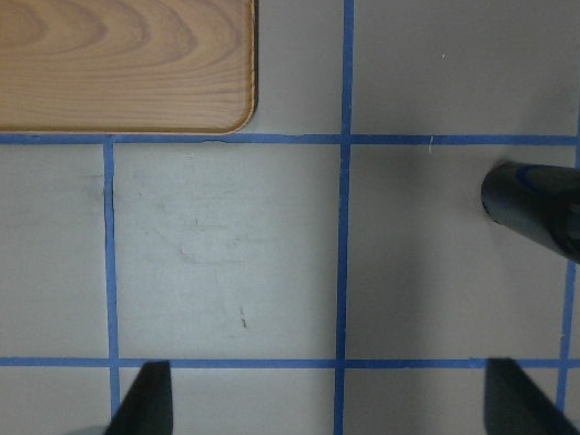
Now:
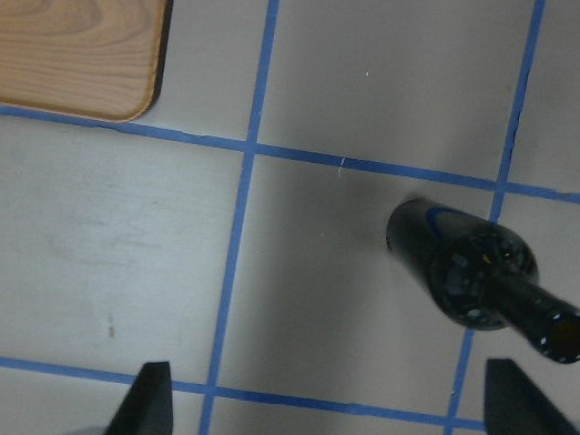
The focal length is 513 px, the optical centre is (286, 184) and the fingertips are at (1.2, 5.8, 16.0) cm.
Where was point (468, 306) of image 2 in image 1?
out of view
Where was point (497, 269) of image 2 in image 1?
out of view
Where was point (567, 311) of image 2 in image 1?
out of view
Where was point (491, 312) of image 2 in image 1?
out of view
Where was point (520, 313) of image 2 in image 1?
out of view
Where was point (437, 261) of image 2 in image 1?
[555, 212]
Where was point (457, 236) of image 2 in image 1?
[569, 188]
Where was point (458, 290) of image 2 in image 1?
out of view
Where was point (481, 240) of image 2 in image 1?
out of view
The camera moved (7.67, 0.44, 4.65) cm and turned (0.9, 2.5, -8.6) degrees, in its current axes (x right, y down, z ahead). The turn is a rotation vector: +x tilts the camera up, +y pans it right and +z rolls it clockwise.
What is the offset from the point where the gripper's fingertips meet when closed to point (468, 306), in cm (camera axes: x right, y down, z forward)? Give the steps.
Match in image 1: out of view, so can't triangulate
Depth by eye ≈ 32.0 cm
Right of the camera = (x - centre x) * depth / focal length = (468 - 286) * 32.0 / 513 = 11.4 cm
Down from the camera = (y - centre y) * depth / focal length = (306 - 184) * 32.0 / 513 = 7.6 cm
From the fingertips = (right, down, depth) - fingertips = (11.4, 7.6, 32.0) - (1.2, 5.8, 16.0) = (10.2, 1.8, 16.0) cm
Between the fingers? no
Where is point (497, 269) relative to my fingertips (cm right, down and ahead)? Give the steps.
Match in image 1: out of view, so can't triangulate
Depth by eye ≈ 31.4 cm
Right of the camera = (x - centre x) * depth / focal length = (497 - 286) * 31.4 / 513 = 12.9 cm
Down from the camera = (y - centre y) * depth / focal length = (269 - 184) * 31.4 / 513 = 5.2 cm
From the fingertips = (right, down, depth) - fingertips = (12.9, 5.2, 31.4) - (1.2, 5.8, 16.0) = (11.7, -0.6, 15.4) cm
Between the fingers? no
